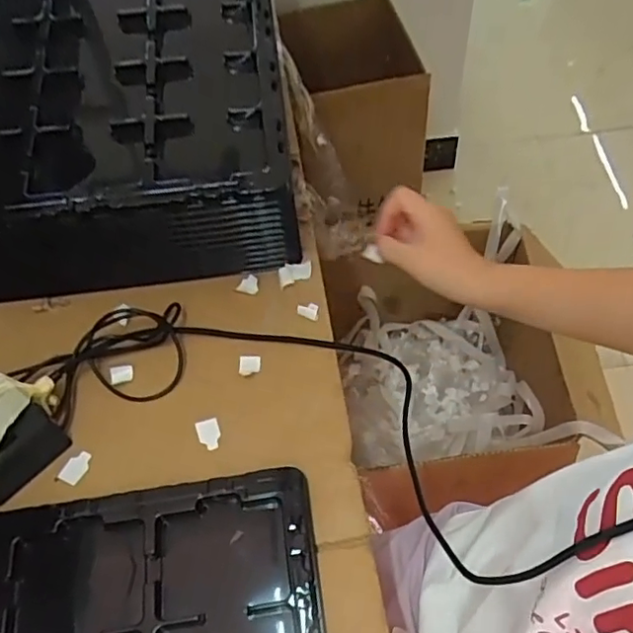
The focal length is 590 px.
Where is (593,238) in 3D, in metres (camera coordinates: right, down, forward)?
(0.867, -0.230, 1.844)

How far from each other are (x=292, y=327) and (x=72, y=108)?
1.025ft

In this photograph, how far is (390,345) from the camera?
1122 millimetres

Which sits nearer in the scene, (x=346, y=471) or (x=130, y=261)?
(x=346, y=471)

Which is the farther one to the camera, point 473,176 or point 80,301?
point 473,176

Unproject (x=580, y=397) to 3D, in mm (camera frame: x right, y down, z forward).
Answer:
(393, 122, 839)

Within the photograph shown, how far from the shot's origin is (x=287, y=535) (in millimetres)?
423

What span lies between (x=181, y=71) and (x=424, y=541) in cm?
51.2

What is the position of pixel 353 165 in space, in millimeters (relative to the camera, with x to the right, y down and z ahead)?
(86, -307, 1354)

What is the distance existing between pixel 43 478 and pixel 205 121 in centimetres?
40.2

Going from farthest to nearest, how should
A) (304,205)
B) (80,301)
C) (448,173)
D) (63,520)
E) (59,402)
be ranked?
(448,173), (304,205), (80,301), (59,402), (63,520)

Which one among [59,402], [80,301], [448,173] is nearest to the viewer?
[59,402]

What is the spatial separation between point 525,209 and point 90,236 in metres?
1.398

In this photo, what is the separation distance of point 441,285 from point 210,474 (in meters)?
0.269

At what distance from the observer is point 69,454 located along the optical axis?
0.501 meters

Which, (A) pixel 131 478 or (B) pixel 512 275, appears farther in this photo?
(B) pixel 512 275

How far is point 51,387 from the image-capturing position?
0.507m

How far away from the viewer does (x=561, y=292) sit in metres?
0.517

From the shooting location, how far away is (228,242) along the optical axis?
56.7 cm

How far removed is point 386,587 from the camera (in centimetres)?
50.9

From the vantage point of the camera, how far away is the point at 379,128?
1261 mm

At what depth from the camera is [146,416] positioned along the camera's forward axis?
513 mm

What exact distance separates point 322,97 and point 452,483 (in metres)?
0.742
